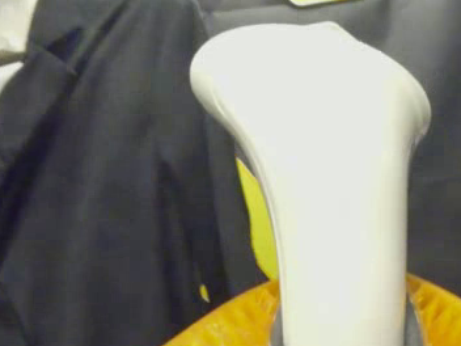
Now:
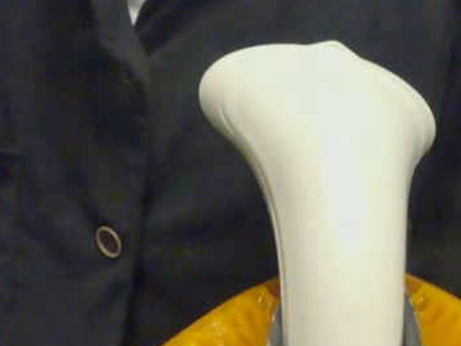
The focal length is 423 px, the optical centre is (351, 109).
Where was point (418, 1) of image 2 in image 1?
[123, 208]
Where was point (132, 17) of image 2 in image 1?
out of view
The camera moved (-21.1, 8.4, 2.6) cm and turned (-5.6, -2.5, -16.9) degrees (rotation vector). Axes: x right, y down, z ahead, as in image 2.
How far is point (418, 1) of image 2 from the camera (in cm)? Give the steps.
Same point in image 1: (123, 208)
Lens distortion: too large to triangulate
Depth by eye ≈ 25.6 cm
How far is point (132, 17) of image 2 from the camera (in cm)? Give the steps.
Same point in image 1: out of view, so can't triangulate
Depth by eye ≈ 24.3 cm
